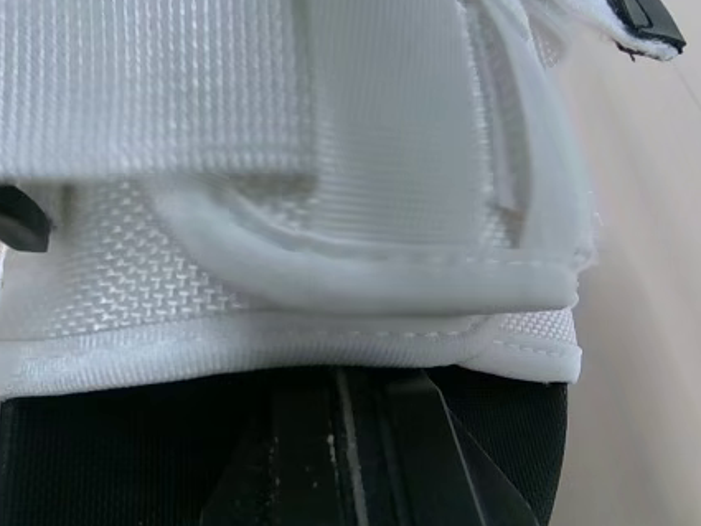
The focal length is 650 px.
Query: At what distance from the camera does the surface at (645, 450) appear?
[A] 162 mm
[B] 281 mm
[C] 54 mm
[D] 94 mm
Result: [A]
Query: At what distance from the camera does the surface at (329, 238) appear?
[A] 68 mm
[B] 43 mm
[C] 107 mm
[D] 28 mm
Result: [A]
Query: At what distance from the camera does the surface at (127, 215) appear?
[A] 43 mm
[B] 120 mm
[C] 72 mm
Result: [C]
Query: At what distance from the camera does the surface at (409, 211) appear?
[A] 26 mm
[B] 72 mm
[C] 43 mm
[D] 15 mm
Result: [B]
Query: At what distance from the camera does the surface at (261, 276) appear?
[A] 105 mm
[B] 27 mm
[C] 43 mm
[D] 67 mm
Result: [D]
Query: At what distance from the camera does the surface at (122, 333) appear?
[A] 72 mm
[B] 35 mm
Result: [A]
